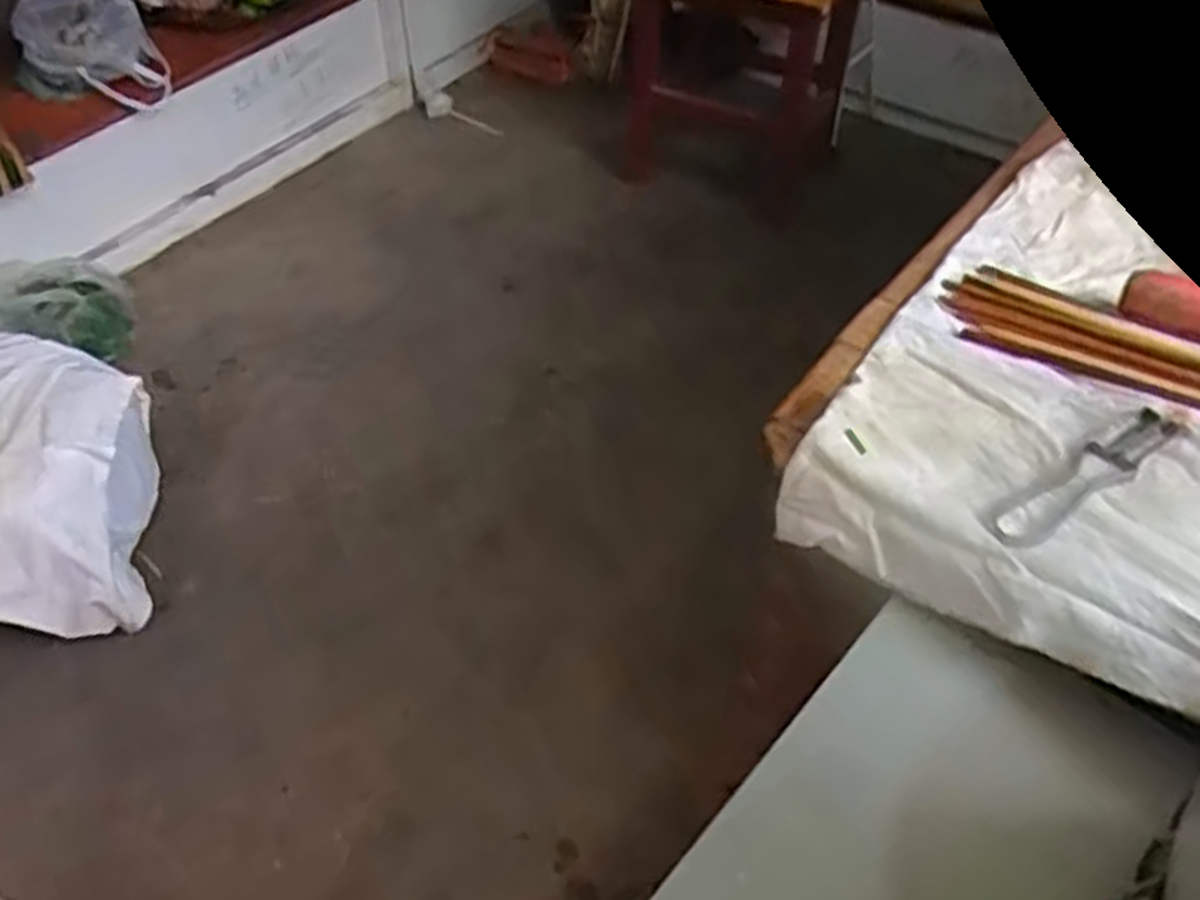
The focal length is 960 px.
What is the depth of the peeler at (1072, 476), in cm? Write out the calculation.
Endpoints: (997, 539), (1172, 414)
Real size ≈ 13.3 cm
Size in pixels = √((1172 - 997)² + (539 - 414)²) = 215 px
Distance = focal length × real size / size in pixels = 960 × 13.3 / 215 = 59.4 cm
